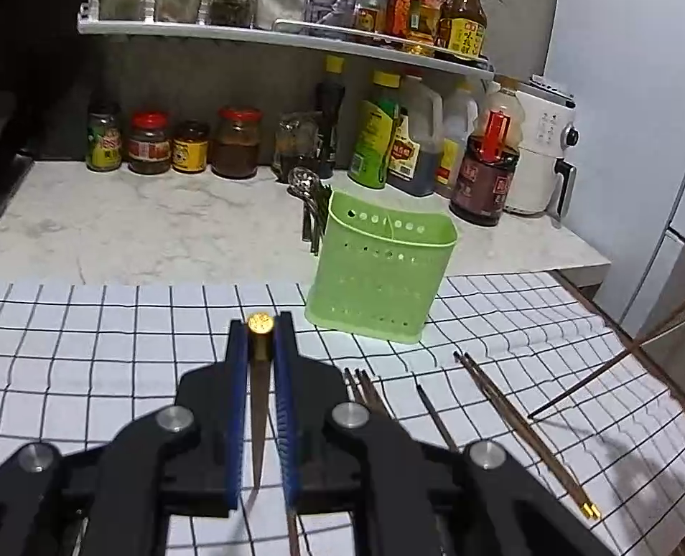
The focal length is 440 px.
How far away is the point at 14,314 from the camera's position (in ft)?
1.243

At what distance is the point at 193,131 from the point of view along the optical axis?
0.774 m

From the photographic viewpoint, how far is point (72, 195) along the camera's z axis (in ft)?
2.071

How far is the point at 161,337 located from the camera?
0.424 metres

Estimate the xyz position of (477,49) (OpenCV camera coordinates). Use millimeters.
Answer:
(298, -454, 798)

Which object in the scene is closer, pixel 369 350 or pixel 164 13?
pixel 369 350

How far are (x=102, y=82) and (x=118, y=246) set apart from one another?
379 mm

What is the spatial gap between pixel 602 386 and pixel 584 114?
71.2 cm

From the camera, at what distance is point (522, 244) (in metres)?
0.851

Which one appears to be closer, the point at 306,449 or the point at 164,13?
the point at 306,449

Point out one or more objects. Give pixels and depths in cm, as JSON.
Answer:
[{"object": "green holder", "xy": [383, 274], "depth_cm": 47.0}]

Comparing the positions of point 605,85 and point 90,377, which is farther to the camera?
point 605,85

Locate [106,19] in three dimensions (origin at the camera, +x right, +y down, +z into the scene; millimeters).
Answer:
(-365, -415, 545)

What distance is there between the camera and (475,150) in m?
0.826

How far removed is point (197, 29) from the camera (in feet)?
1.933

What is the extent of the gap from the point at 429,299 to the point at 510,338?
155 millimetres

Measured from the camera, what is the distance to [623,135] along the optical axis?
32.53 inches

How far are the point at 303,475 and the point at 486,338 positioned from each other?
0.515 meters
